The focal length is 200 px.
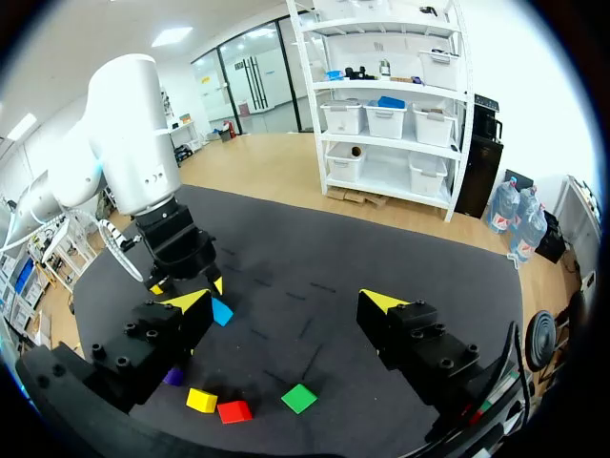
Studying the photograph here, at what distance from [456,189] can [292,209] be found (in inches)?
53.39

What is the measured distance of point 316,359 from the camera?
0.228m

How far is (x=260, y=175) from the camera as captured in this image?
7.716 feet

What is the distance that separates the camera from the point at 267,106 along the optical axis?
3318mm

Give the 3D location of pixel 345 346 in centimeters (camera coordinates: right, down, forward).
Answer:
(7.5, 17.3, 23.3)

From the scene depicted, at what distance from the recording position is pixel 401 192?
1376 mm

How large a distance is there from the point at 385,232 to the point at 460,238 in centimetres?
129.0

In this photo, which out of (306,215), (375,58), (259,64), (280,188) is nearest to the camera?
(306,215)

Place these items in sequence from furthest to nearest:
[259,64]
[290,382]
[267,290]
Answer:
[259,64] > [267,290] > [290,382]

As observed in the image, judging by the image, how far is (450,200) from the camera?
3.870 ft

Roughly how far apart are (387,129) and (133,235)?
1505mm

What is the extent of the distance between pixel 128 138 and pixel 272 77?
143.15 inches

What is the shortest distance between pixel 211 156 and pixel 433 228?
3542 mm

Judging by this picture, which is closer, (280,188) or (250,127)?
(280,188)

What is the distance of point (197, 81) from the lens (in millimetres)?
3324

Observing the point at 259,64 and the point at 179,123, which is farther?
the point at 179,123

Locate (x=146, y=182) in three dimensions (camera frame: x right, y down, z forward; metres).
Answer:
(-0.155, -0.042, 0.172)

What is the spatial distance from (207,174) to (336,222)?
109.02 inches

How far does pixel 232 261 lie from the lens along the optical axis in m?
0.396

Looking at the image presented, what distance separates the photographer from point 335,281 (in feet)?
1.055

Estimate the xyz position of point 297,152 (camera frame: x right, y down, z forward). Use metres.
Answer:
(0.087, -0.973, 2.700)

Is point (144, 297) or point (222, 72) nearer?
point (144, 297)

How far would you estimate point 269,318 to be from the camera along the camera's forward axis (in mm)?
290
